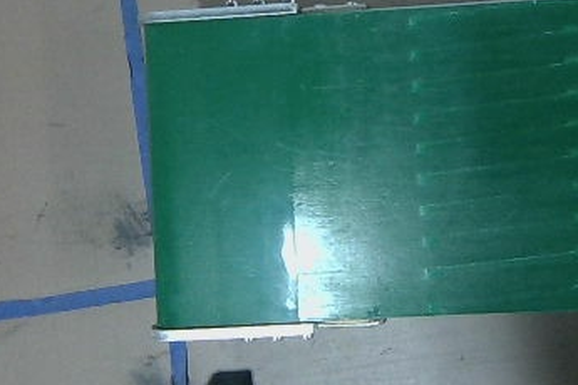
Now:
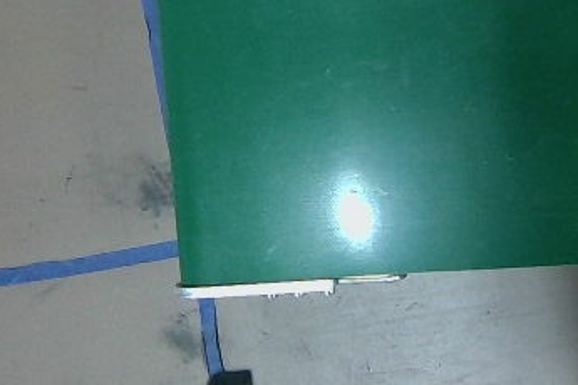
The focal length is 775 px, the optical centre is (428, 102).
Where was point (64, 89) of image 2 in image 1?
[40, 125]
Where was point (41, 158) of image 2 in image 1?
[12, 194]
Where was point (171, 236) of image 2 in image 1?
[146, 277]
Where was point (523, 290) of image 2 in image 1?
[497, 336]
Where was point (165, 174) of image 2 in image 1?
[140, 214]
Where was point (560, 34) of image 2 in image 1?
[542, 87]
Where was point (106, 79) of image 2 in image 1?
[84, 116]
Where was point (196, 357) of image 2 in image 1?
out of view
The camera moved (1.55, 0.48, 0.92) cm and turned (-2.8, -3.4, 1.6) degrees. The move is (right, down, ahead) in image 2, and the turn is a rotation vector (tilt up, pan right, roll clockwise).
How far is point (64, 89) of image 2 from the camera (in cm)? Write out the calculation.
In image 1: (40, 125)
Lens distortion: small
With the camera's turn undone = (40, 125) rotated by (2.8, 3.4, -1.6) degrees = (96, 97)
Shift in x = 96 - 64 = 32 px
Pixels from centre = 96 - 428 = -332 px
Depth = (focal length · move right - pixels from centre · move ahead) / shift = (775 · 1.55 - (-332) · 0.92) / 32 = (1201.25 - (-305.44)) / 32 = 1506.69 / 32 = 47.1 cm
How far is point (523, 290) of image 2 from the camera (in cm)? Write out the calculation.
In image 1: (497, 336)
Lens distortion: small
With the camera's turn undone = (497, 336) rotated by (2.8, 3.4, -1.6) degrees = (548, 294)
Shift in x = 548 - 523 = 25 px
Pixels from centre = 548 - 428 = 120 px
Depth = (focal length · move right - pixels from centre · move ahead) / shift = (775 · 1.55 - 120 · 0.92) / 25 = (1201.25 - 110.4) / 25 = 1090.85 / 25 = 43.6 cm
